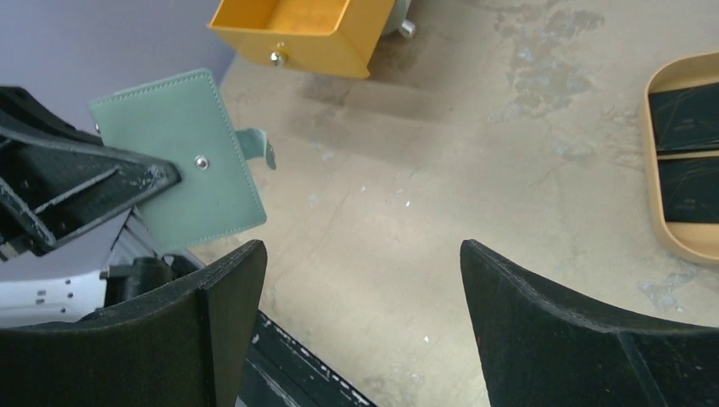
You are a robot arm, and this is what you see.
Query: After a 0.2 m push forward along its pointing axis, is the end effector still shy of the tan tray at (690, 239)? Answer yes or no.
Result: no
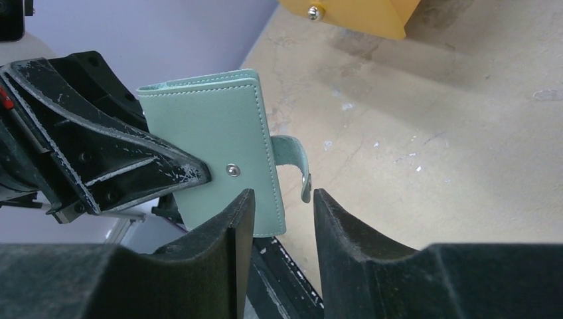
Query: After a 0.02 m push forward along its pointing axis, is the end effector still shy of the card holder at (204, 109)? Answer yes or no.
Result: yes
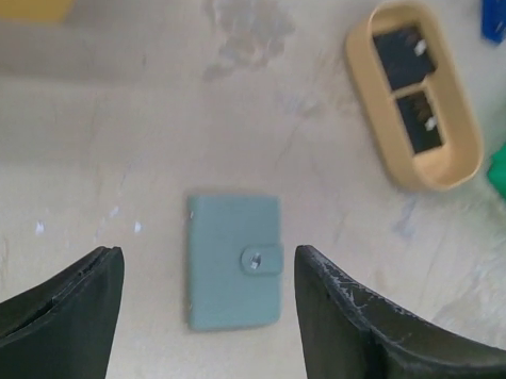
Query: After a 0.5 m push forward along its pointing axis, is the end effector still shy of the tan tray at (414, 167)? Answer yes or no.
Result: no
